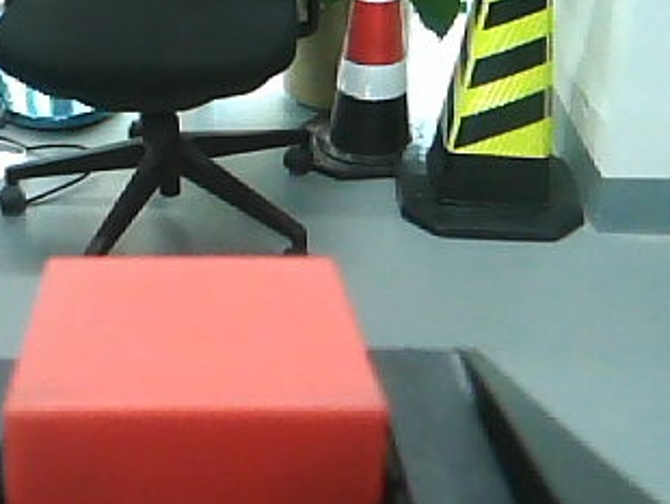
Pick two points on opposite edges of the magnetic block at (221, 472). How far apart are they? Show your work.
Actual size ≈ 2.9 cm
Edge pixels: (5, 472), (383, 472)
Apparent size = 383 - 5 = 378 px
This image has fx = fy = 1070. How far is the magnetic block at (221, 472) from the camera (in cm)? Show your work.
Depth = focal length × actual size / apparent size = 1070 × 2.9 / 378 = 8.2 cm
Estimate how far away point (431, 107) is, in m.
2.368
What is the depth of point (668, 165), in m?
1.852
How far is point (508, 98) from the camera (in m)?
1.881
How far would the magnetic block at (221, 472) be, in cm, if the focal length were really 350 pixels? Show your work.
Depth = focal length × actual size / apparent size = 350 × 2.9 / 378 = 2.7 cm
